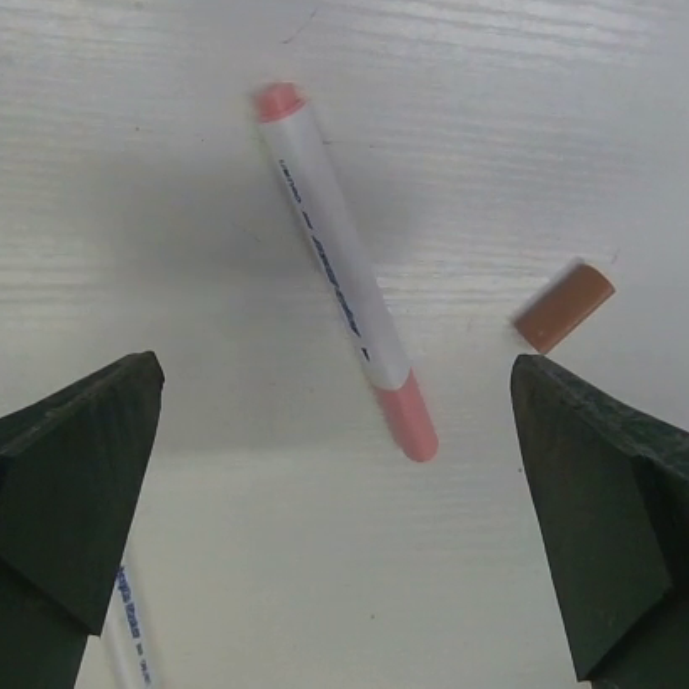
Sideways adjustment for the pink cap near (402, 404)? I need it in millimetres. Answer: 19 mm to the right
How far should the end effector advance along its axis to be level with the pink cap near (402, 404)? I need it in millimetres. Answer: roughly 19 mm
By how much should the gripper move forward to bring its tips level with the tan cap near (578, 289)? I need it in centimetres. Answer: roughly 5 cm
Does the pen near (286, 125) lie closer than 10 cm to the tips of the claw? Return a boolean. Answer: true
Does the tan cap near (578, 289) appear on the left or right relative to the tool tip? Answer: right
